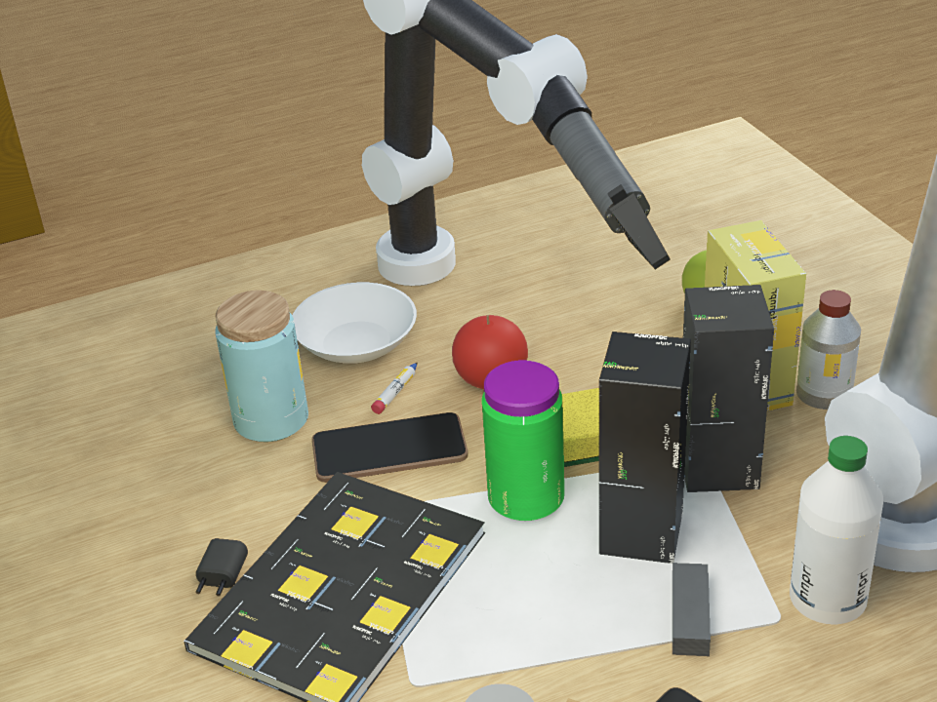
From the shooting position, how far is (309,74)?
4.009 metres

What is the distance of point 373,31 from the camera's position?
4219 mm

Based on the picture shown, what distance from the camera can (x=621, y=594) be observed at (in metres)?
1.257

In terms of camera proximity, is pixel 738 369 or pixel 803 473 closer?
pixel 738 369

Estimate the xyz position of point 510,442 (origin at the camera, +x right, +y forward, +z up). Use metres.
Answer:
(0.038, 1.275, -0.082)

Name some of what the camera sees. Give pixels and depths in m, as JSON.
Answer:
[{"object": "marker", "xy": [393, 389], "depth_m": 1.495}, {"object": "jar", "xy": [261, 366], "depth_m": 1.391}]

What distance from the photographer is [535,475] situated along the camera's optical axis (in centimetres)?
129.7

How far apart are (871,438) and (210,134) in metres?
2.814

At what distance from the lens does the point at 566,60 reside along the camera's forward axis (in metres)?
1.461

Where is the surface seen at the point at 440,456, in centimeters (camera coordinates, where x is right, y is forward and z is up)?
(-2.8, 141.0, -10.5)

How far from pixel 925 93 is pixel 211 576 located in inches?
116.17

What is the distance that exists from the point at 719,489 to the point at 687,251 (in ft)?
1.400

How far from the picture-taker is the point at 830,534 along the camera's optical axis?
116.0 centimetres

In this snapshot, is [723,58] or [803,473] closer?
[803,473]

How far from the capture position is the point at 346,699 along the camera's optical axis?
3.809ft

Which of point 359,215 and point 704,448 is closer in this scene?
point 704,448

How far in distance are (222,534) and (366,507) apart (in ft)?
0.459

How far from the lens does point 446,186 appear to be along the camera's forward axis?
3463mm
